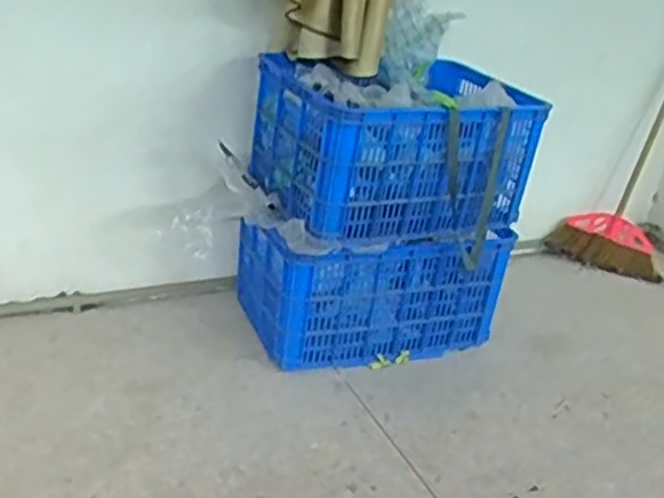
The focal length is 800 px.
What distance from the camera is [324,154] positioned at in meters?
1.636

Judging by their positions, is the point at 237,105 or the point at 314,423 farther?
the point at 237,105

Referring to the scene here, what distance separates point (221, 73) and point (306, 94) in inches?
9.49

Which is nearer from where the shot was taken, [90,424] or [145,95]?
[90,424]

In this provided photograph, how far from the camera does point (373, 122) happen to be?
1.615 m

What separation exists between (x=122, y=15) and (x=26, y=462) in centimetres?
94.4

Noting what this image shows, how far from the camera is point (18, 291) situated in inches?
76.71

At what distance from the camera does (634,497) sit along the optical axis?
157.6 cm

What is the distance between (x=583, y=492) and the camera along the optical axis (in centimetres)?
158.6

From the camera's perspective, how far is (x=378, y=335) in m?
1.917

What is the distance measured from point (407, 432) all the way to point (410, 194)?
1.691 feet

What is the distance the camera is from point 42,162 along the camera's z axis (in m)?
1.835

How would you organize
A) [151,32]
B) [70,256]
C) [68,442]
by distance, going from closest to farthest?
[68,442]
[151,32]
[70,256]

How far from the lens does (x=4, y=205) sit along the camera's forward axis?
6.062 ft

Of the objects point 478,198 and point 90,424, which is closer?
point 90,424

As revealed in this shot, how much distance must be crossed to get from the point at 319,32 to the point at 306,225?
0.438 m

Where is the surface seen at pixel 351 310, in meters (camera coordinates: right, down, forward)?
(0.045, 0.142, 1.848)

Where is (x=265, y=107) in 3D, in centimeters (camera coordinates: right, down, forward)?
(-15.7, -33.5, 189.0)

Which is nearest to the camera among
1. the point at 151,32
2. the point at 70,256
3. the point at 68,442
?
the point at 68,442

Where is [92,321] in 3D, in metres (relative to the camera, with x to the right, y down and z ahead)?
(-0.584, 0.177, 1.942)

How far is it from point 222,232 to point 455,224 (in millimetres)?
651

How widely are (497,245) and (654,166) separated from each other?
0.887 m

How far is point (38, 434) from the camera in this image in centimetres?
158.5
